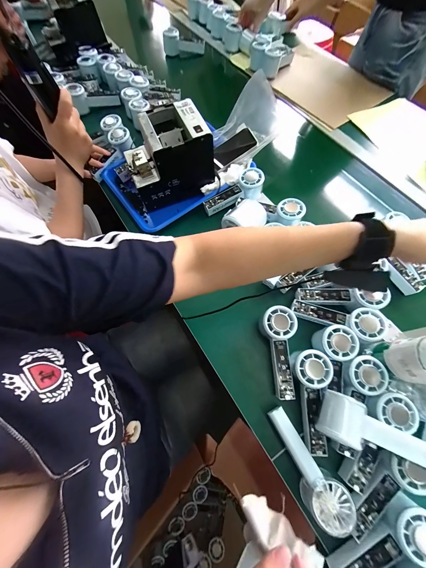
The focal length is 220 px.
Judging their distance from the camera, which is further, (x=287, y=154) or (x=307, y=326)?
(x=287, y=154)

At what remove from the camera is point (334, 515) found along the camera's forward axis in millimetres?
284

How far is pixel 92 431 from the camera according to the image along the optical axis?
21.6 centimetres

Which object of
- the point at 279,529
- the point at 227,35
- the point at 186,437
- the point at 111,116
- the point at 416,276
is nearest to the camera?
the point at 279,529

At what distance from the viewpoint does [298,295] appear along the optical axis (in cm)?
42.2

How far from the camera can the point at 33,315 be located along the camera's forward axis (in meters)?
0.163

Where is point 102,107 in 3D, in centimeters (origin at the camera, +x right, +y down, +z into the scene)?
(-35.2, -56.3, 68.6)

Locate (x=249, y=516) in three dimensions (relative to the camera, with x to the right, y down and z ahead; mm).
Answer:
(45, 282, 261)

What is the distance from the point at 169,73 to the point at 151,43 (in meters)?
0.681

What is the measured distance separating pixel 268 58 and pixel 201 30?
42.5 centimetres

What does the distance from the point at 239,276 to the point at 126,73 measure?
815 mm

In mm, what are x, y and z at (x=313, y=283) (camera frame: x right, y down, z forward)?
(199, -2, 426)

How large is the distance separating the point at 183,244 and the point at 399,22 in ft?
3.159

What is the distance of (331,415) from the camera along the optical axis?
304 millimetres

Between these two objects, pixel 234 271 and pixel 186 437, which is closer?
pixel 234 271

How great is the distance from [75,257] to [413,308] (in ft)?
2.809

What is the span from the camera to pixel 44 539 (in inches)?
6.04

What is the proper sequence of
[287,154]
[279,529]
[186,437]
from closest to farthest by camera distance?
[279,529] → [186,437] → [287,154]

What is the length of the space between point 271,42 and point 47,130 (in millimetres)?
789

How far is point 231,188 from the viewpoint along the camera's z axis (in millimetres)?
519

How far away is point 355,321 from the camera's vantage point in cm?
37.4

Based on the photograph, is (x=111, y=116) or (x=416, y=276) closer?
(x=416, y=276)

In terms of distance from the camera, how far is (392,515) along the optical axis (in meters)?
0.293
